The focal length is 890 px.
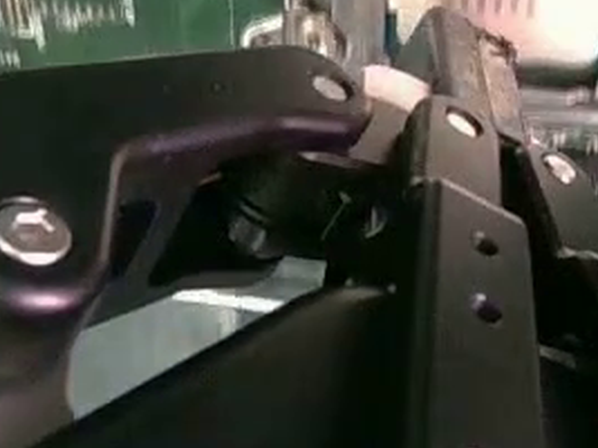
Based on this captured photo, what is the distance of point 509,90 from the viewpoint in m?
0.140

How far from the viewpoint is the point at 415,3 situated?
16.3cm

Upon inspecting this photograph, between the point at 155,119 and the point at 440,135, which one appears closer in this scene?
the point at 155,119

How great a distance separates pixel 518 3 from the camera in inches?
6.20

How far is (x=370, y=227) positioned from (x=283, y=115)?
0.73 inches

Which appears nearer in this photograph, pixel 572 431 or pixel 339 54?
pixel 572 431

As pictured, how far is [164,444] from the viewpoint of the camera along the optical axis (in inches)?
2.66

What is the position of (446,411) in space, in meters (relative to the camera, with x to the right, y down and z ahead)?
(0.011, 0.014, 0.069)

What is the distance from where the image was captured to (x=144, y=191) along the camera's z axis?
0.300 feet

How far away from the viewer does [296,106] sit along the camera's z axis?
0.343 feet

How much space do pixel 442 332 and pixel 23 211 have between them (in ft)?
0.119

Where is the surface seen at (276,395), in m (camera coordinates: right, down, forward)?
(-0.002, 0.014, 0.075)

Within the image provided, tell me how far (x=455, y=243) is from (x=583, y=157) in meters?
0.103

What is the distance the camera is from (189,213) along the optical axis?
4.26 inches

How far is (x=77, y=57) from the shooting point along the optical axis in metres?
0.198

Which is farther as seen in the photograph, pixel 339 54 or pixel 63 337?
pixel 339 54

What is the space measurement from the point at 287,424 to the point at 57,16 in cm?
14.3

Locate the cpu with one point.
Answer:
[386, 92]
